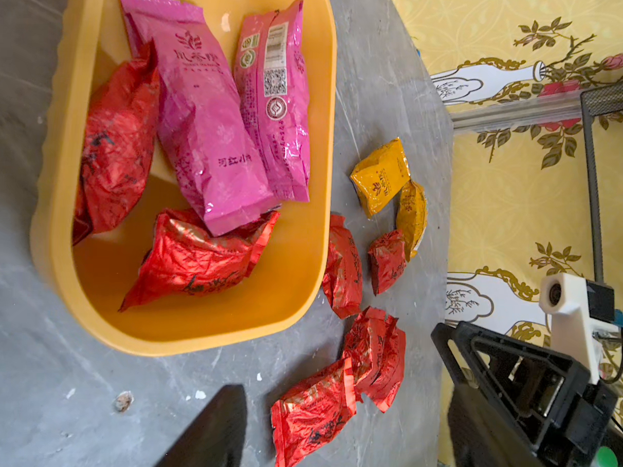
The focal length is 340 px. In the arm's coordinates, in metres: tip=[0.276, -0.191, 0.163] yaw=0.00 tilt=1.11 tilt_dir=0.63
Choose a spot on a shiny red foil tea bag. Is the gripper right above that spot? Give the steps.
Shiny red foil tea bag: at (194, 262)
Spot straight below the gripper: (152, 350)
Gap right in the picture ≈ 0.037 m
Gap up in the picture ≈ 0.032 m
Picture right, in the arm's axes = (cos(yaw), sin(yaw)) = (cos(0.00), sin(0.00)) = (1.000, 0.000)
Picture up, in the arm's axes = (-sin(yaw), cos(yaw)) = (0.000, 1.000)
Move = gap right · picture right + gap up · picture up = 0.037 · (1.000, 0.000) + 0.032 · (0.000, 1.000) = (0.037, 0.032) m
New position = tip + move = (0.276, -0.191) + (0.037, 0.032) = (0.313, -0.159) m
Length of the move = √(0.037² + 0.032²) = 0.049 m
Lined up (within 0.02 m)? 0.049 ≥ 0.02, so no
